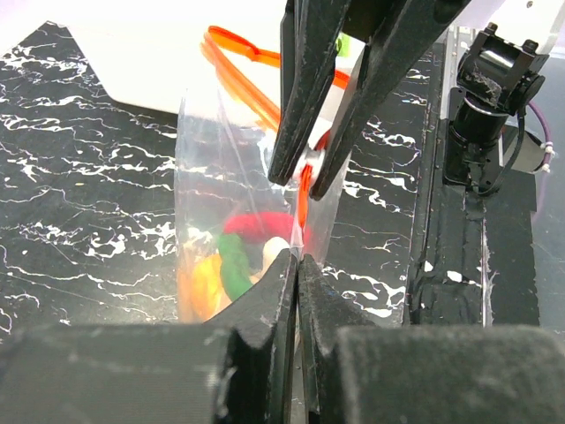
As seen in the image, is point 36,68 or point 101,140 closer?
point 101,140

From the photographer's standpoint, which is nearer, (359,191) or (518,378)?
(518,378)

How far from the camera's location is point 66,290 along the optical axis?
0.400 m

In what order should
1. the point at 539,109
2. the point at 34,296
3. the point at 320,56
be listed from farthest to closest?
the point at 539,109
the point at 34,296
the point at 320,56

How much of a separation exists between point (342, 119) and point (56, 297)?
14.97 inches

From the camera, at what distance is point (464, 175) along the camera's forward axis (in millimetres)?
474

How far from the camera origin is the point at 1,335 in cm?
37.3

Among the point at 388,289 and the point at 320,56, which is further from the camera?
the point at 388,289

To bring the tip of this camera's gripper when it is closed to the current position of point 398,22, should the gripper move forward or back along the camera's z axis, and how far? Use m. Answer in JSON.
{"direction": "back", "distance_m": 0.035}

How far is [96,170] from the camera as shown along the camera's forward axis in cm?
49.8

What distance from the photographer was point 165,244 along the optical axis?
0.430 metres

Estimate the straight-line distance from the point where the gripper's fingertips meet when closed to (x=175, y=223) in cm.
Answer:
32.3

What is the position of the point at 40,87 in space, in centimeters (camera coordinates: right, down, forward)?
(-37.2, -19.1, 60.3)

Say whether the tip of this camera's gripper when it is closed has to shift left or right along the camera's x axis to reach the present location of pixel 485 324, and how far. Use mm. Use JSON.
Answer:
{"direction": "right", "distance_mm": 194}

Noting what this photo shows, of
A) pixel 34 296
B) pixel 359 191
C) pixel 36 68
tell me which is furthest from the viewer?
pixel 36 68

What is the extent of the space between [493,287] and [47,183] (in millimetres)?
535

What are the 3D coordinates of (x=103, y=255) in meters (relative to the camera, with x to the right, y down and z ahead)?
(-0.193, 0.048, 0.422)

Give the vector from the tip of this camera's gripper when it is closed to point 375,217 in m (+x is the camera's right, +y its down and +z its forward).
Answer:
(0.104, -0.013, 0.294)

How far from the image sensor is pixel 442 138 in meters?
0.519

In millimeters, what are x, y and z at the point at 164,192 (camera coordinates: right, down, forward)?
(-143, -24, 474)

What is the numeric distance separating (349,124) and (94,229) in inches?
15.53

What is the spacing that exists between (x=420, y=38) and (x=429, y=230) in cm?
34.9

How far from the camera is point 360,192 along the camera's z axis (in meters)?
0.467

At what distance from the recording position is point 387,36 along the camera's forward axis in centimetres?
11.8

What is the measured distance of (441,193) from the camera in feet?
1.521

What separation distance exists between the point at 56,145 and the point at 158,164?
0.488 ft

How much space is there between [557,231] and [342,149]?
0.414m
